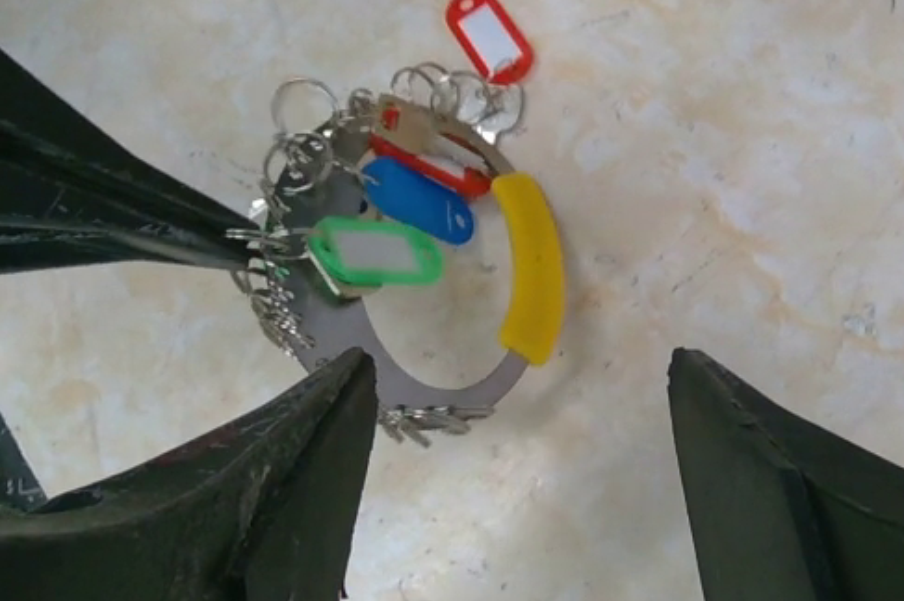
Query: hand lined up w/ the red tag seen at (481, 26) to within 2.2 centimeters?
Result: No
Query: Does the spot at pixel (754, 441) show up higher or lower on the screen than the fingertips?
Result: The spot at pixel (754, 441) is lower in the photo.
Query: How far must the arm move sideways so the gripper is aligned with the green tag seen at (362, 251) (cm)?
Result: Estimate: 5.0 centimeters to the left.
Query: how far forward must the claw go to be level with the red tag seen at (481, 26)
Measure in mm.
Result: About 178 millimeters, forward only.
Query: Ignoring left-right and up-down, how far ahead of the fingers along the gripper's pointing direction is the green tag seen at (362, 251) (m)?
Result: 0.060 meters or so.
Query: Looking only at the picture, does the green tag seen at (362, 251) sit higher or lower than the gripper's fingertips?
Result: The green tag seen at (362, 251) is higher in the picture.
